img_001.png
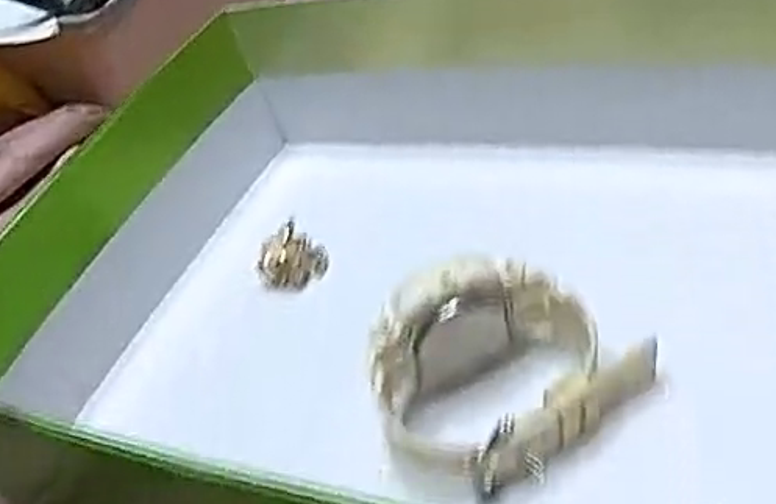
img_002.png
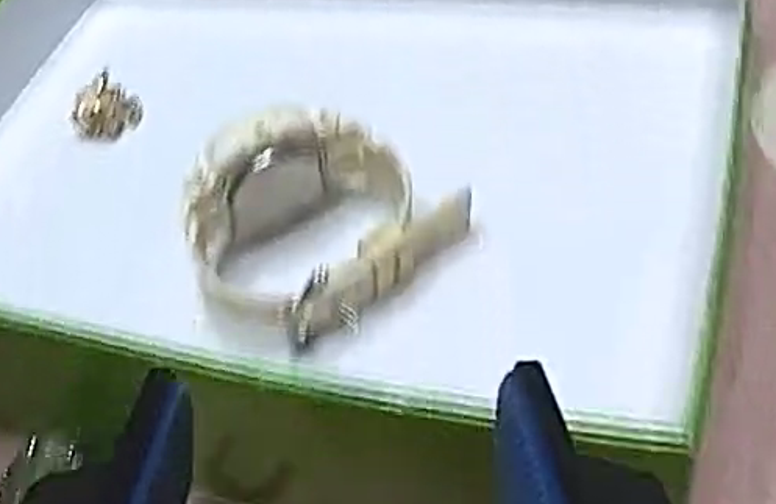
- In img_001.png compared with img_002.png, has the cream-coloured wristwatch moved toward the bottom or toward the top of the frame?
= toward the bottom
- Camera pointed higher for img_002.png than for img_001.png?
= no
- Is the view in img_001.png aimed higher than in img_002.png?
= yes
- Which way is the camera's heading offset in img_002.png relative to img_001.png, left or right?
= right
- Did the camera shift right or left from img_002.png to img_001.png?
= left
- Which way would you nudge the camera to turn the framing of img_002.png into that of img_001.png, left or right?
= left
